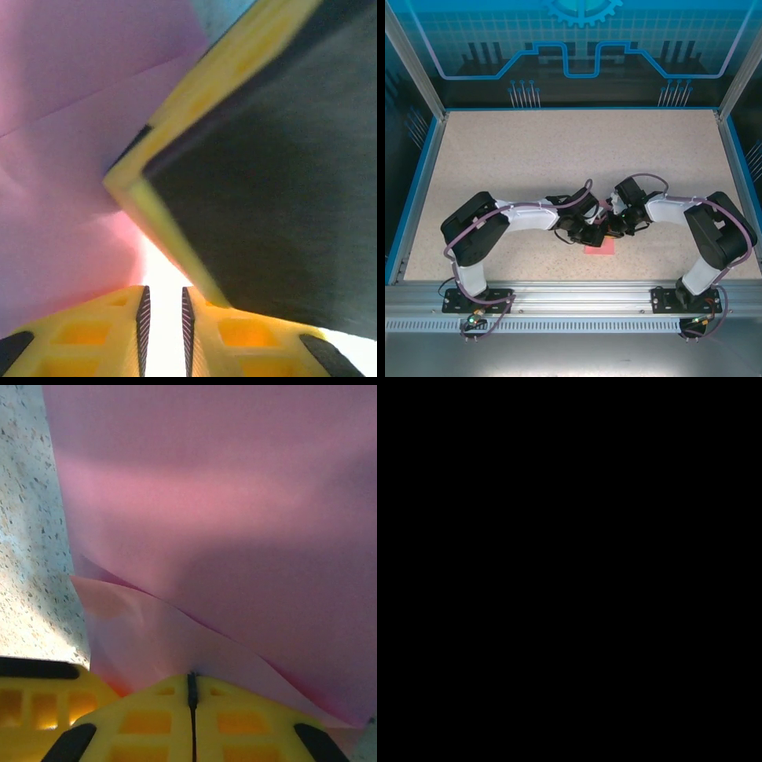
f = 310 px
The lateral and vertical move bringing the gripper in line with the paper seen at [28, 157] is 1.3 inches to the left and 1.8 inches up.
